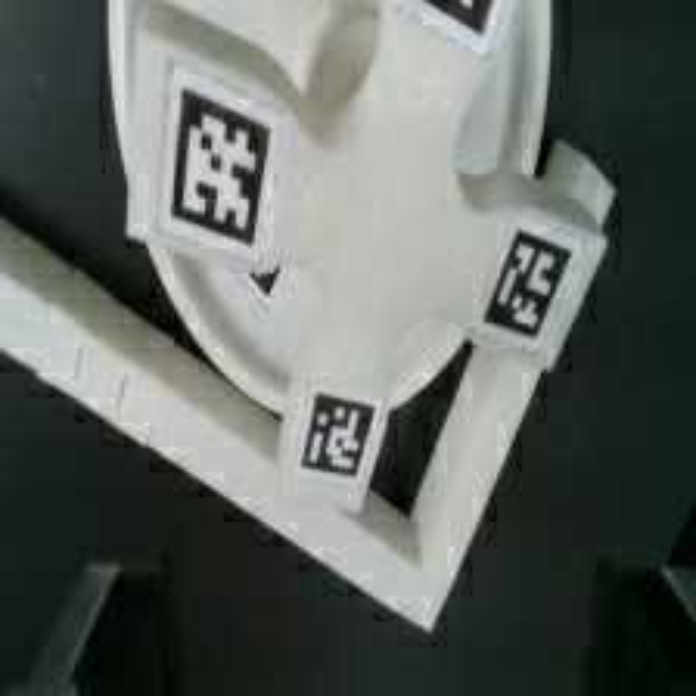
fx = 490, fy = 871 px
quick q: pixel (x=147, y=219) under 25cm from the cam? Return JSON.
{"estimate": true}

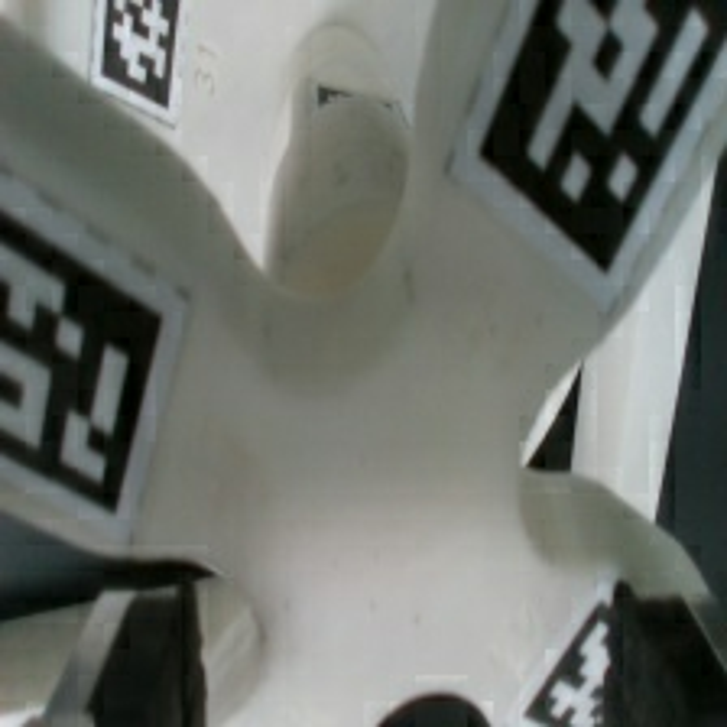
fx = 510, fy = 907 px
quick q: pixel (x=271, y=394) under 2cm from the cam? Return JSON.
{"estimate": false}

